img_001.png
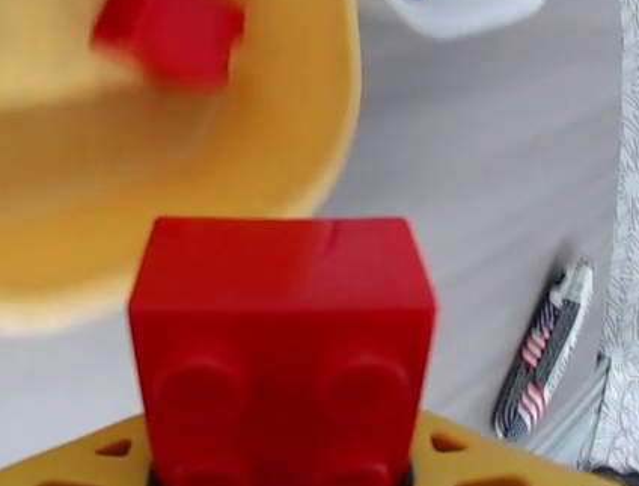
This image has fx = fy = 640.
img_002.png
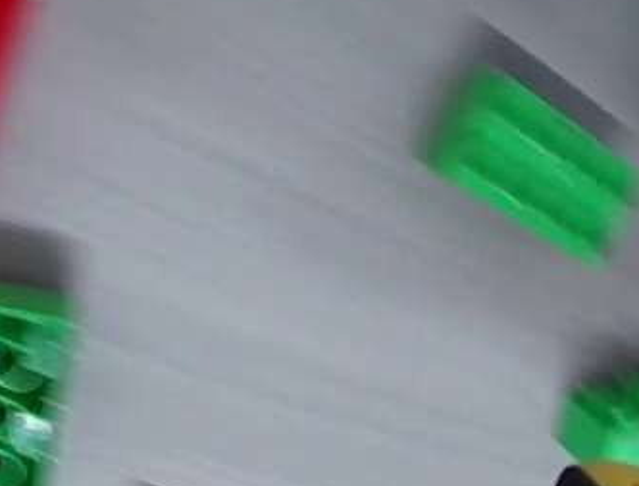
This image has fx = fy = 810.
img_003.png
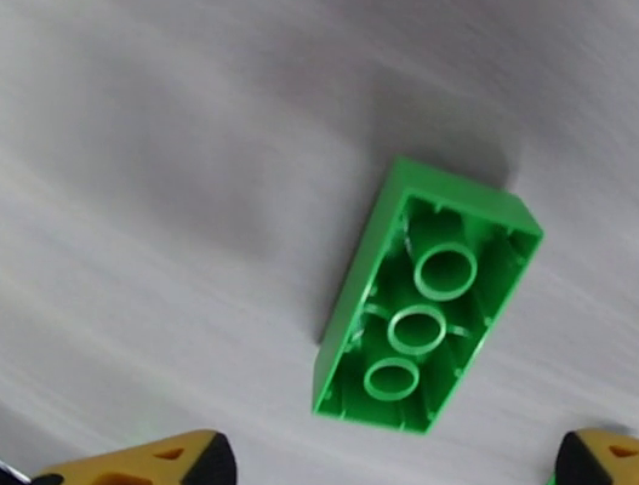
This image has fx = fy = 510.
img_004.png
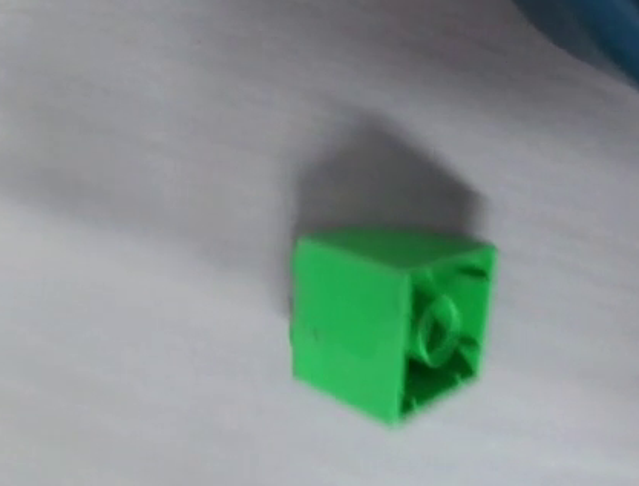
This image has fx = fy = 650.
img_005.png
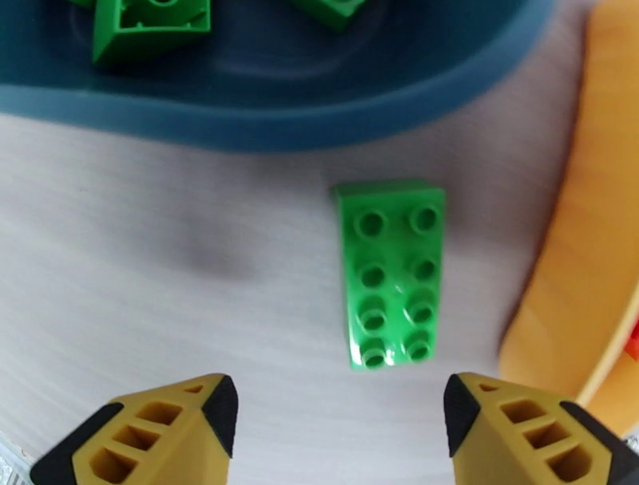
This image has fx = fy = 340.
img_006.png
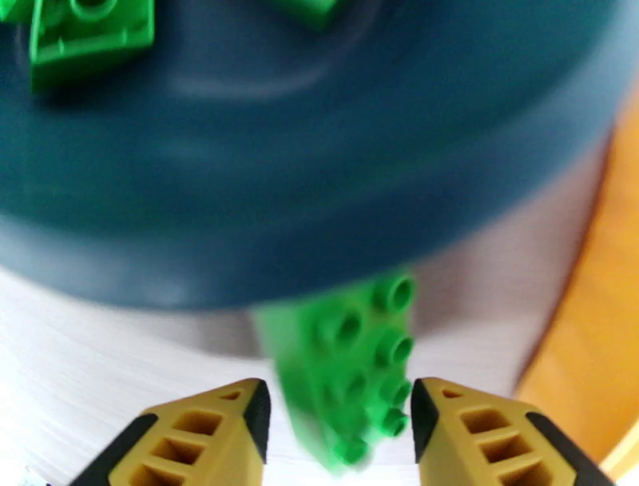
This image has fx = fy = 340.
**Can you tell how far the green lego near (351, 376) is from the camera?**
7.3 cm

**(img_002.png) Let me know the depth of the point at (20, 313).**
18.6 cm

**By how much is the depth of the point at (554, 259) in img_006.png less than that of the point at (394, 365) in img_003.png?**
2.7 cm

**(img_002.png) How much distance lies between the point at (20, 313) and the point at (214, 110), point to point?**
7.2 cm

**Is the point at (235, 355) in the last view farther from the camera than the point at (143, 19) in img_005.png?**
yes

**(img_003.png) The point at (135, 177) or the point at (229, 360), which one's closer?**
the point at (135, 177)

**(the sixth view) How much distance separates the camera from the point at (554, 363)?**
9.6 cm

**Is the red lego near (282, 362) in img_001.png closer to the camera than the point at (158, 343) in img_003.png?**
yes

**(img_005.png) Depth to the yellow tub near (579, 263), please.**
9.4 cm

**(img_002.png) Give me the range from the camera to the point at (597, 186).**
22.8 cm

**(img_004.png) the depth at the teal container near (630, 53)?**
7.0 cm

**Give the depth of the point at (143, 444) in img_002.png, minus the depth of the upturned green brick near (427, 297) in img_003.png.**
12.3 cm

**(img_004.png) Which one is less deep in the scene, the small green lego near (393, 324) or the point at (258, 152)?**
the small green lego near (393, 324)

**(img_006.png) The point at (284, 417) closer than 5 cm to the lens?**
no

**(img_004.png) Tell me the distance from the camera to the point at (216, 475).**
15.6 cm

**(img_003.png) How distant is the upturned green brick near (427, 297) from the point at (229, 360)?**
6.6 cm

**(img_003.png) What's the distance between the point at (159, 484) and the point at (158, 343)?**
7.6 cm

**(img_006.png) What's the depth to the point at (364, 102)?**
7.2 cm

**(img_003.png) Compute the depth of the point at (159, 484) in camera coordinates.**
7.1 cm

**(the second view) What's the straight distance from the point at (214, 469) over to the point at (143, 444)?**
2.4 cm

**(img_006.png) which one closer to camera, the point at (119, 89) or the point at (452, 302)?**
the point at (119, 89)

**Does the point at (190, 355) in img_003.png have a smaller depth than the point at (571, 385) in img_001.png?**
yes

